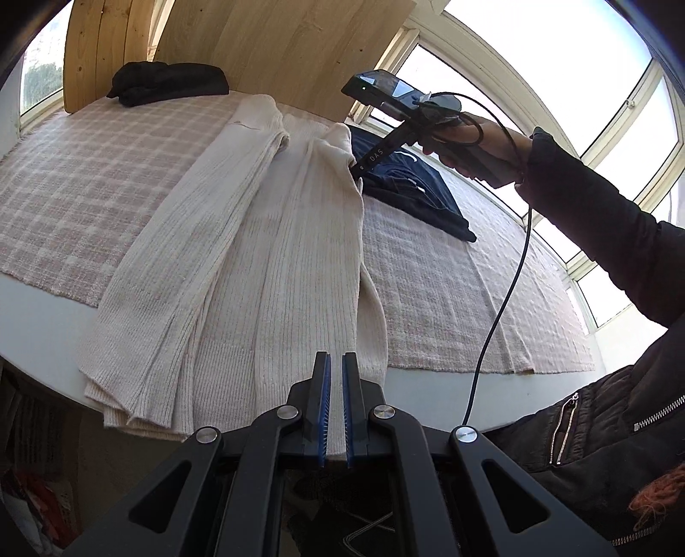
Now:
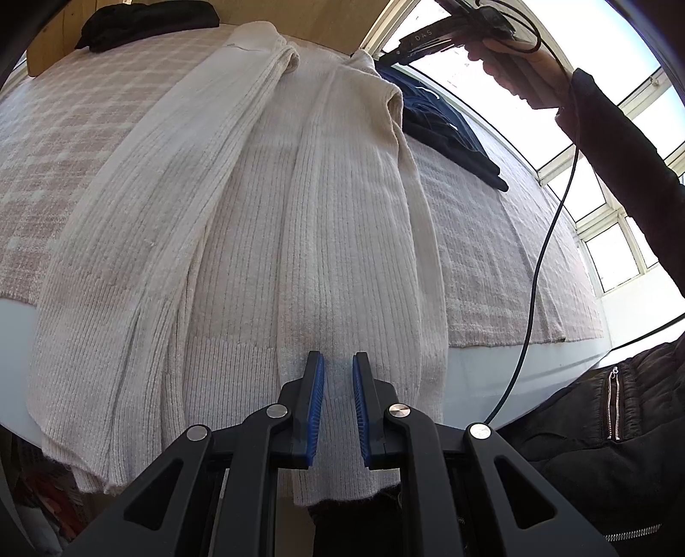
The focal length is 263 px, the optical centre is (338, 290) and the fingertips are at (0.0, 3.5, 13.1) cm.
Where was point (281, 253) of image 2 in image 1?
[263, 292]
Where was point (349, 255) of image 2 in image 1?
[308, 295]
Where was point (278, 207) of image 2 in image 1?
[263, 261]
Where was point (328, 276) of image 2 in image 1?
[292, 309]
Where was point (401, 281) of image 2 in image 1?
[344, 313]
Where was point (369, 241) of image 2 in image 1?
[324, 286]
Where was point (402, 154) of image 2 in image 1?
[364, 219]
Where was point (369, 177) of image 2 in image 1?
[331, 238]
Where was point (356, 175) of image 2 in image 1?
[321, 236]
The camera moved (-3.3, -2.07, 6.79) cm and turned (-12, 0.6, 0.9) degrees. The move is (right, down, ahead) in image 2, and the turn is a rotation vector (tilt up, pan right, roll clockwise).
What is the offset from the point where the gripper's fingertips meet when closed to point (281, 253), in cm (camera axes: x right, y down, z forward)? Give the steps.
Same point in image 1: (263, 292)
Lens distortion: too large to triangulate
Depth by eye ≈ 13.6 cm
Right of the camera = (x − centre x) × depth ÷ focal length = (281 − 338) × 13.6 ÷ 263 = -2.9 cm
Down from the camera = (y − centre y) × depth ÷ focal length = (253 − 290) × 13.6 ÷ 263 = -1.9 cm
Offset = (right, down, depth) − fingertips = (-2.9, -1.9, 13.6) − (0.0, 3.5, 13.1) = (-2.9, -5.4, 0.5) cm
If I closed now, would that point be between the fingertips? no
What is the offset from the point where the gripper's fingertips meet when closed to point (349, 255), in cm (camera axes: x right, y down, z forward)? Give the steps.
Same point in image 1: (308, 295)
Lens distortion: small
Without the rotation = (308, 295) rotated by (12, -0.6, -0.9) degrees = (304, 240)
Shift in x = 304 − 349 = -45 px
Pixels from centre = 304 − 338 = -34 px
Depth = (focal length × move right − pixels from centre × move ahead) ÷ shift = (263 × (-3.3) − (-34) × 6.79) ÷ (-45) = (-867.9 − (-230.86)) ÷ (-45) = -637.04 ÷ (-45) = 14.2 cm
Right of the camera = (x − centre x) × depth ÷ focal length = (349 − 338) × 14.2 ÷ 263 = 0.6 cm
Down from the camera = (y − centre y) × depth ÷ focal length = (255 − 290) × 14.2 ÷ 263 = -1.9 cm
Offset = (right, down, depth) − fingertips = (0.6, -1.9, 14.2) − (0.0, 3.5, 13.1) = (0.6, -5.4, 1.1) cm
If I closed now, would that point be between the fingertips? no
